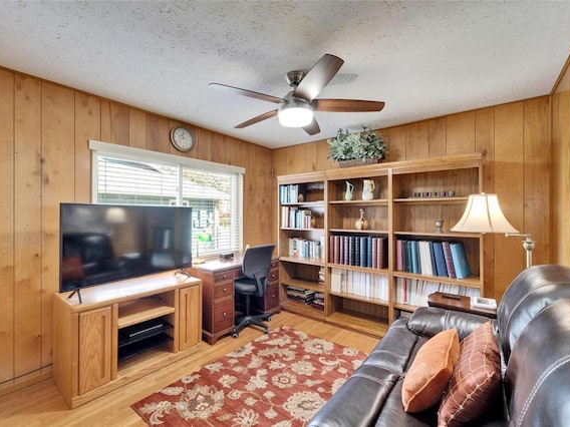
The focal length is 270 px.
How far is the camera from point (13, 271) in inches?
81.5

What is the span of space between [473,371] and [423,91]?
2156 mm

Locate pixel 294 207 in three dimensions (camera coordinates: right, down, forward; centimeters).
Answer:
(14, -8, 386)

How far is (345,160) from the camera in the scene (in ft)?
10.7

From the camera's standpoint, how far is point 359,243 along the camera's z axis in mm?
3108

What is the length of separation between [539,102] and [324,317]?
304cm

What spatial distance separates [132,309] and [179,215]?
945 millimetres

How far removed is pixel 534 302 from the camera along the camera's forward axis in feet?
3.57

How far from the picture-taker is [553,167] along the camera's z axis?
2.25m

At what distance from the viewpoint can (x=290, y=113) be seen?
75.6 inches

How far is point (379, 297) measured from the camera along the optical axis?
120 inches

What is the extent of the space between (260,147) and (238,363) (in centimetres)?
292

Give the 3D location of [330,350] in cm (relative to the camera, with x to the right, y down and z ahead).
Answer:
(45, 135, 263)

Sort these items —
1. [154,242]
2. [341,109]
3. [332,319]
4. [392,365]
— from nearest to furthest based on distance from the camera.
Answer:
[392,365], [341,109], [154,242], [332,319]

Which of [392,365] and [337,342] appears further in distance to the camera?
[337,342]

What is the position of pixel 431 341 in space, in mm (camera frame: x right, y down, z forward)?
(753, 660, 1375)

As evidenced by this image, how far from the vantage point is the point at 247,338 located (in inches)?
113

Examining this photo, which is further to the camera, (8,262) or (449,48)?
(8,262)

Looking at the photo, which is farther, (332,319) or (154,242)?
(332,319)

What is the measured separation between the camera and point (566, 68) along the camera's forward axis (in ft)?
6.15

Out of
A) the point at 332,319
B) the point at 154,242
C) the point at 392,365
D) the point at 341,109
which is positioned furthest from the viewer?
the point at 332,319

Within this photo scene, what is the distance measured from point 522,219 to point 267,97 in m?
2.52

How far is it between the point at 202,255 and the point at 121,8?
256 cm
